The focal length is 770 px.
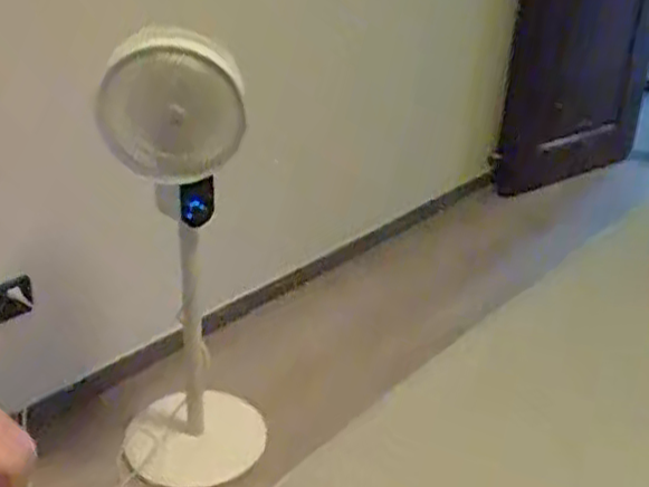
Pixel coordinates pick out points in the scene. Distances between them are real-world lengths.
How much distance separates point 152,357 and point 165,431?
16.9 centimetres

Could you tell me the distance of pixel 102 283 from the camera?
5.252 ft

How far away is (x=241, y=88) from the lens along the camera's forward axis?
120.3 centimetres

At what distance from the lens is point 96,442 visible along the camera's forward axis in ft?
5.553

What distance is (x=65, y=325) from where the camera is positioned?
1654mm

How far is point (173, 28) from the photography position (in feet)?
3.831

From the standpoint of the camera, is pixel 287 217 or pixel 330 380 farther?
pixel 330 380

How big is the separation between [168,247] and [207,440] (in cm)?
47.8

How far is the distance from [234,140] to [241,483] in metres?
0.794

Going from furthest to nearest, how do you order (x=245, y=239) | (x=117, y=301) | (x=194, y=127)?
(x=117, y=301)
(x=245, y=239)
(x=194, y=127)

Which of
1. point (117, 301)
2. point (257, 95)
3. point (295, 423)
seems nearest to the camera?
point (257, 95)

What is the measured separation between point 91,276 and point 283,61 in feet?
2.444

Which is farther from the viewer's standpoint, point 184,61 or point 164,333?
point 164,333

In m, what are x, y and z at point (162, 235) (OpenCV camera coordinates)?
(-0.313, -0.016, 1.499)

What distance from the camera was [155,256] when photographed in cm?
153.6

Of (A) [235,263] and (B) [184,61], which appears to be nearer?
(B) [184,61]

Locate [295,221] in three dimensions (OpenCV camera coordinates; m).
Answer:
(-0.050, -0.037, 1.331)

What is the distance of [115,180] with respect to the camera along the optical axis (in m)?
1.487

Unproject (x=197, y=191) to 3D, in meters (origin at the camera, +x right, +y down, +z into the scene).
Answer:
(-0.236, -0.096, 1.437)

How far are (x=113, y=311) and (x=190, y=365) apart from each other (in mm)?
210

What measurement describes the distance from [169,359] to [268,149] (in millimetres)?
655

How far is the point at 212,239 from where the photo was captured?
4.898ft

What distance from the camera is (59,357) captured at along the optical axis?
1.686m
